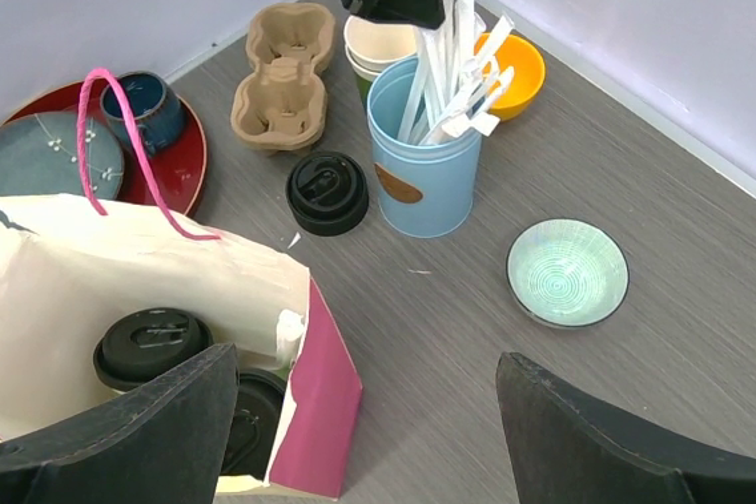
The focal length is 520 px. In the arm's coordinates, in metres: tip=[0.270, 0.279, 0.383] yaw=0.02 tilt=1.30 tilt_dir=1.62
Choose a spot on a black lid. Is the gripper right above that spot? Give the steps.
Black lid: at (326, 184)
Where the gripper would land: (400, 481)
Offset right in the picture ≈ -0.074 m
Offset up in the picture ≈ 0.299 m
Picture right, in the arm's axes = (cos(yaw), sin(yaw)) = (cos(0.02), sin(0.02)) = (1.000, 0.020)
Picture up, in the arm's axes = (-sin(yaw), cos(yaw)) = (-0.020, 1.000)
Move = offset right × picture right + offset up × picture up = -0.074 × (1.000, 0.020) + 0.299 × (-0.020, 1.000) = (-0.080, 0.298) m
Goal = tip + move = (0.270, 0.279) + (-0.080, 0.298) = (0.190, 0.577) m
Distance to move = √((-0.080)² + 0.298²) = 0.309 m
Lined up (within 0.02 m)? 0.309 ≥ 0.02, so no
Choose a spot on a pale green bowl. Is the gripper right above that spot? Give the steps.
Pale green bowl: at (568, 277)
Where the gripper would land: (400, 481)
Offset right in the picture ≈ 0.171 m
Offset up in the picture ≈ 0.190 m
Picture right, in the arm's axes = (cos(yaw), sin(yaw)) = (cos(0.02), sin(0.02)) = (1.000, 0.020)
Picture up, in the arm's axes = (-sin(yaw), cos(yaw)) = (-0.020, 1.000)
Move = offset right × picture right + offset up × picture up = 0.171 × (1.000, 0.020) + 0.190 × (-0.020, 1.000) = (0.167, 0.193) m
Goal = tip + move = (0.270, 0.279) + (0.167, 0.193) = (0.437, 0.472) m
Distance to move = √(0.167² + 0.193²) = 0.255 m
Lined up (within 0.02 m)? 0.255 ≥ 0.02, so no
